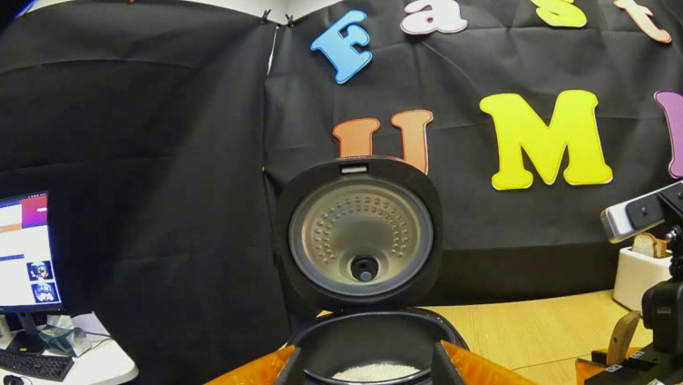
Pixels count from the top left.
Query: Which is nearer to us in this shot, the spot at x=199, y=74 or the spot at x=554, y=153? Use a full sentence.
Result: In this photo, of the spot at x=199, y=74 and the spot at x=554, y=153, the one closer to the camera is the spot at x=554, y=153.
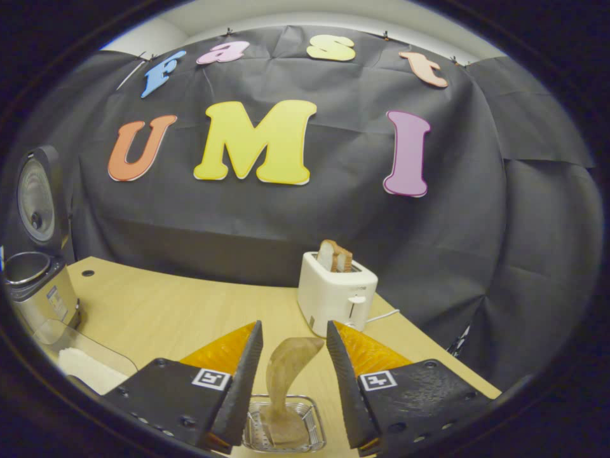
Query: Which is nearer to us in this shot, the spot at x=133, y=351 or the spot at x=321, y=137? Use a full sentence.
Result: In this photo, of the spot at x=133, y=351 and the spot at x=321, y=137, the one closer to the camera is the spot at x=133, y=351.
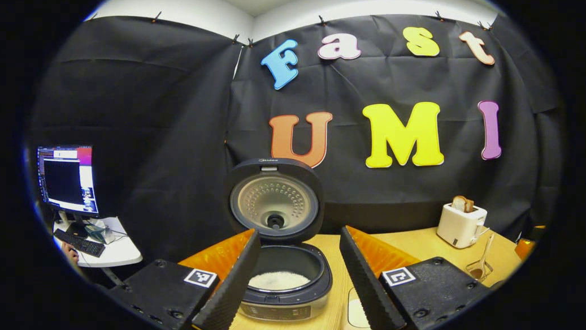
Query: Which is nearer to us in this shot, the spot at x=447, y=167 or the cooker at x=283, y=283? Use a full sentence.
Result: In this photo, of the spot at x=447, y=167 and the cooker at x=283, y=283, the one closer to the camera is the cooker at x=283, y=283.
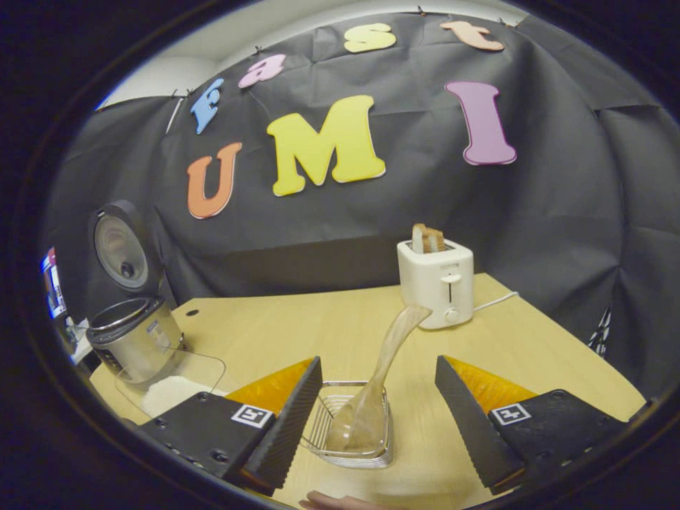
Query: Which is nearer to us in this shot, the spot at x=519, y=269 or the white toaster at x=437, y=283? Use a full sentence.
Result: In this photo, of the spot at x=519, y=269 and the white toaster at x=437, y=283, the one closer to the camera is the white toaster at x=437, y=283.
